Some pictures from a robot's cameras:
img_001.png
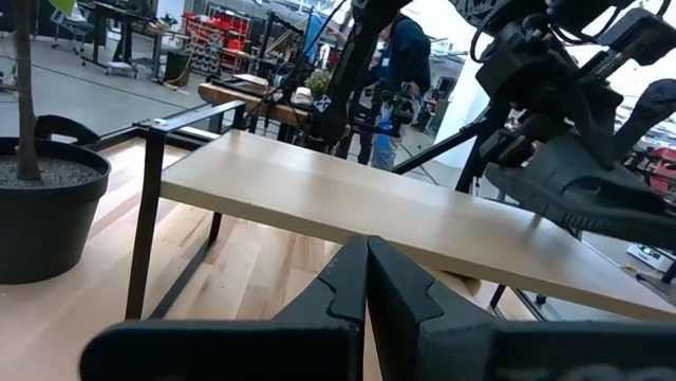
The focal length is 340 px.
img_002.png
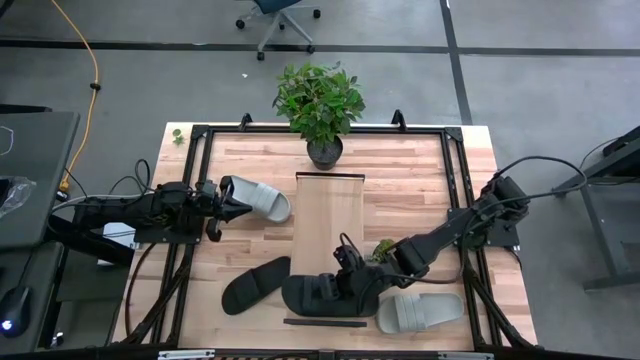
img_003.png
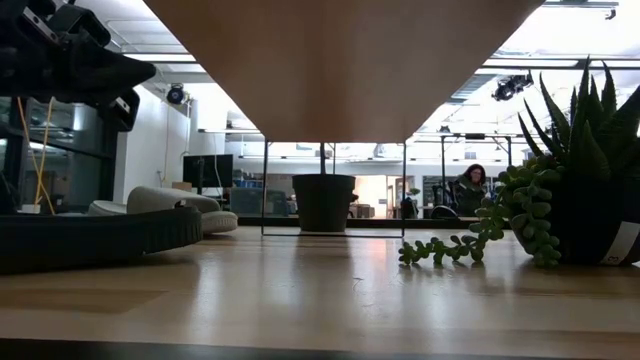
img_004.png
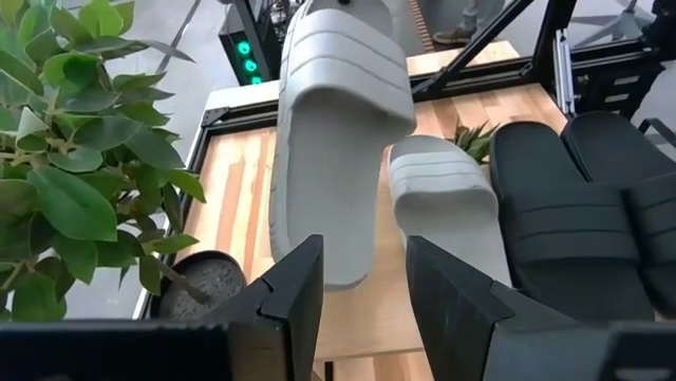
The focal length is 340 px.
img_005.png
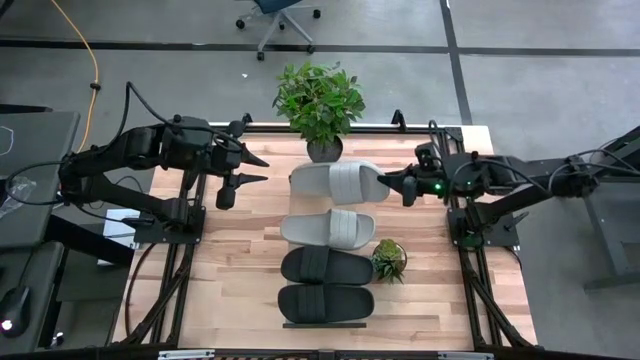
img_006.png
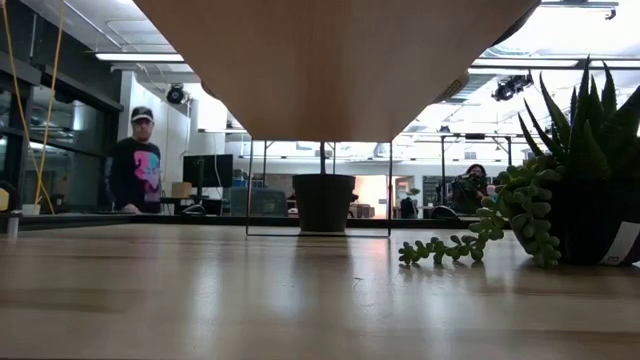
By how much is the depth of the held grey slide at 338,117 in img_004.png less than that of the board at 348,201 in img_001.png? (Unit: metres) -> 0.049 meters
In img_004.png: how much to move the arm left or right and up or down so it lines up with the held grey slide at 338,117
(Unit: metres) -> left by 0.012 meters, up by 0.023 meters
